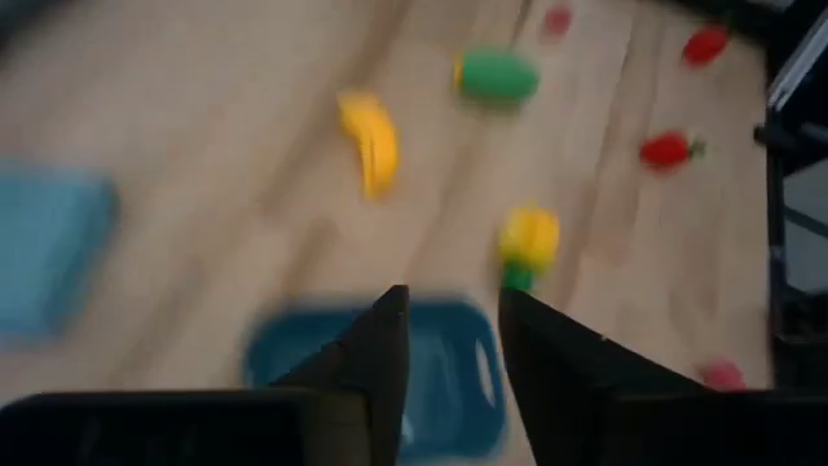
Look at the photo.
Query: What vertical offset, in the gripper frame, lies between the curved yellow plastic banana @ [366, 122] and the gripper's approach axis? Tell me briefly.
Result: Looks like 26 millimeters up.
Query: So how far away from us is the curved yellow plastic banana @ [366, 122] in this picture? Tell me briefly.
Result: I'd estimate 359 millimeters.
Query: Tell me whether the curved yellow plastic banana @ [366, 122] is left or right of the end effector. Tell me briefly.
Result: Left!
